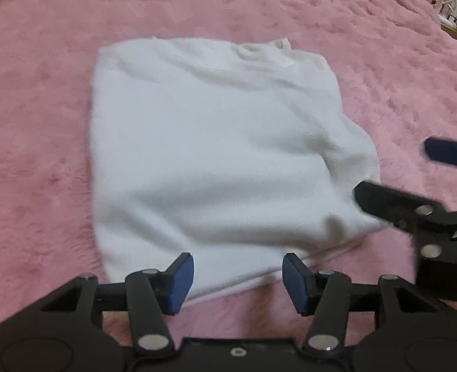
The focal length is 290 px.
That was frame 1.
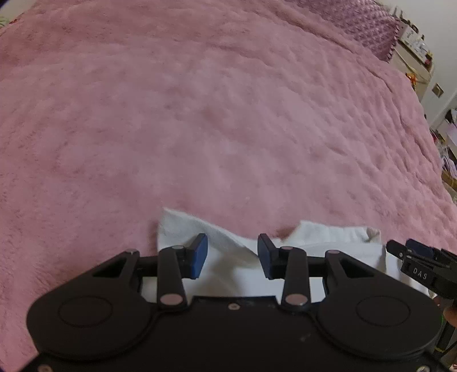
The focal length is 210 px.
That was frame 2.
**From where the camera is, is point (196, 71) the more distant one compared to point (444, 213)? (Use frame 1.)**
yes

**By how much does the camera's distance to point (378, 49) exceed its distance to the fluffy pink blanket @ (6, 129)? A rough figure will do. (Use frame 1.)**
The range offset of point (378, 49) beyond the fluffy pink blanket @ (6, 129) is 8 inches.

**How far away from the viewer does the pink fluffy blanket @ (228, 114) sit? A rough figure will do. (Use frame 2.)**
The pink fluffy blanket @ (228, 114) lies at roughly 14 inches from the camera.

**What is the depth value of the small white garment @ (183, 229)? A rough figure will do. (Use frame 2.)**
The photo places the small white garment @ (183, 229) at a depth of 7 inches.

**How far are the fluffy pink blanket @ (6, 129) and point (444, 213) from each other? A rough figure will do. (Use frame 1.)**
Point (444, 213) lies at a distance from the fluffy pink blanket @ (6, 129) of about 15 inches.

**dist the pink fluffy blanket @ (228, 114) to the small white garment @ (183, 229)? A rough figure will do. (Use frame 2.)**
The segment joining the pink fluffy blanket @ (228, 114) and the small white garment @ (183, 229) has a length of 9 inches.

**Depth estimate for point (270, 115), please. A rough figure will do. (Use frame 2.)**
The depth at point (270, 115) is 15 inches.

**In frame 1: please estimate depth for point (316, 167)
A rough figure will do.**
The distance between the lens and point (316, 167) is 9 inches.

